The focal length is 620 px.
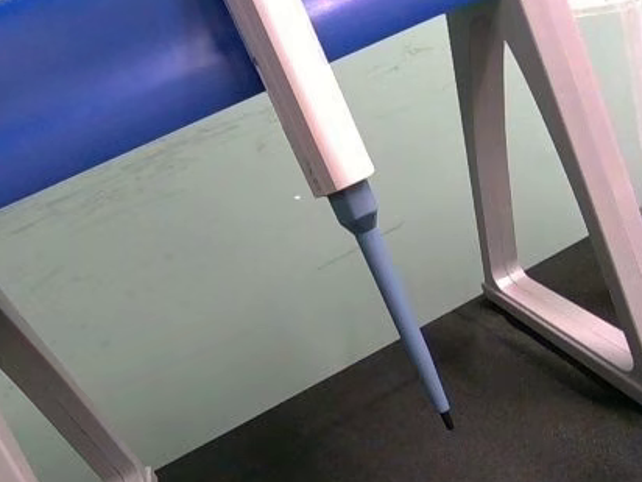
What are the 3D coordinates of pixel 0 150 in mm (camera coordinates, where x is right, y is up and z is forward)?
(-120, 34, 231)

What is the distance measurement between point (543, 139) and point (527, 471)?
59.4 cm

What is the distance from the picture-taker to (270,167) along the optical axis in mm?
676

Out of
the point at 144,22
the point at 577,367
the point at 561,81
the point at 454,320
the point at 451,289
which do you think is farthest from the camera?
the point at 451,289

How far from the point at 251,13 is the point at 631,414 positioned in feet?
0.83

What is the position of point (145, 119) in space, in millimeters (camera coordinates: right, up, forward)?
(-67, 47, 239)

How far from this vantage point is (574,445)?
290mm

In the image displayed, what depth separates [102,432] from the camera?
0.35 meters

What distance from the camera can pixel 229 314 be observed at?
27.50 inches

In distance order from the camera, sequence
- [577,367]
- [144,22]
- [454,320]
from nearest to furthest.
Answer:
[144,22], [577,367], [454,320]

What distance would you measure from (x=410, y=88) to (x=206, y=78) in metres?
0.51

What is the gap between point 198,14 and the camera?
0.24m

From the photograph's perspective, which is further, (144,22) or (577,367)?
(577,367)

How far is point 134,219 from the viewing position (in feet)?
2.11

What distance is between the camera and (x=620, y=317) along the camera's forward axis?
0.933ft

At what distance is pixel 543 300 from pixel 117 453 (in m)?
0.28

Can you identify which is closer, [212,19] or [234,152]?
[212,19]

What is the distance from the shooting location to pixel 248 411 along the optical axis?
732 mm

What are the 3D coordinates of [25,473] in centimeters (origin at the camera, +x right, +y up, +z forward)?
(-11.5, -9.0, 23.1)

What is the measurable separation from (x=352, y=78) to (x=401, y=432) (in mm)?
446

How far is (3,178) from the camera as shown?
9.12 inches

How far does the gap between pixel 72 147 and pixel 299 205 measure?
467 millimetres

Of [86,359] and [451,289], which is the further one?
[451,289]
